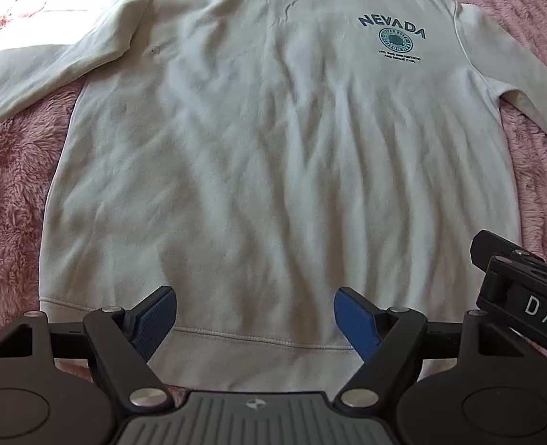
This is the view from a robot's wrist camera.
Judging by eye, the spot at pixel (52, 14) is 374 mm from the camera.
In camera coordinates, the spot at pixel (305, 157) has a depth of 341 mm.
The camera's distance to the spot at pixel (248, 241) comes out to 308 mm.
